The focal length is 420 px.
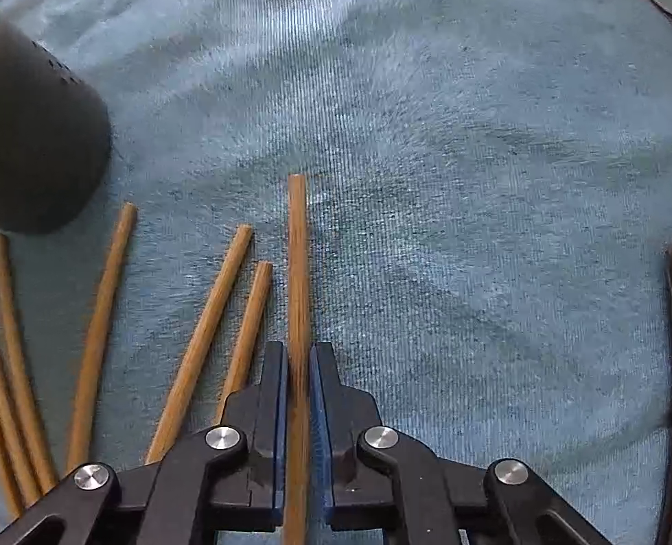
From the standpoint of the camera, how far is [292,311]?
0.133 m

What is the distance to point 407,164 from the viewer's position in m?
0.137

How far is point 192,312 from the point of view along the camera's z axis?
0.139 meters

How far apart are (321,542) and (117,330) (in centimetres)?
10.8

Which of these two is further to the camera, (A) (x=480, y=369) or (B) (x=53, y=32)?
(B) (x=53, y=32)

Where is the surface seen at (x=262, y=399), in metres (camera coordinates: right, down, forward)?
(-0.017, 0.030, 0.096)

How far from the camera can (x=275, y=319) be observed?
13.6cm

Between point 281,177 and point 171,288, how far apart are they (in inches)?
2.16

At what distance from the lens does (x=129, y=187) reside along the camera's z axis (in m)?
0.147

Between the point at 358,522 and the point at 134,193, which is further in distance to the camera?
the point at 134,193

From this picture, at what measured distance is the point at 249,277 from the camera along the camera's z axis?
13.9 centimetres

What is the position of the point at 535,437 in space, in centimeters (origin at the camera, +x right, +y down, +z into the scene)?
(6.8, 5.6, 12.3)

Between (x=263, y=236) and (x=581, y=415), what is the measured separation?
0.127 metres

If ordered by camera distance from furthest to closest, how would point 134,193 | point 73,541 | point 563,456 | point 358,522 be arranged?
point 134,193 > point 563,456 > point 358,522 > point 73,541

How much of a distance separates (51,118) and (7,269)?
0.268 feet

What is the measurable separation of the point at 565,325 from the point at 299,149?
0.110 m

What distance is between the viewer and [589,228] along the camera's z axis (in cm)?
12.8

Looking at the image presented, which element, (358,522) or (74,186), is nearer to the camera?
(358,522)

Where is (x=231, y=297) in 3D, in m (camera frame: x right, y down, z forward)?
(-0.035, 0.009, 0.139)

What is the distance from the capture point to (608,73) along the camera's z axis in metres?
0.132

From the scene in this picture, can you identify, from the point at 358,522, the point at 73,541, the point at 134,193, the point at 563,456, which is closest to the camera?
the point at 73,541

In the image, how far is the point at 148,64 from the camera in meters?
0.153

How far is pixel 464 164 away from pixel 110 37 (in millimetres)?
170
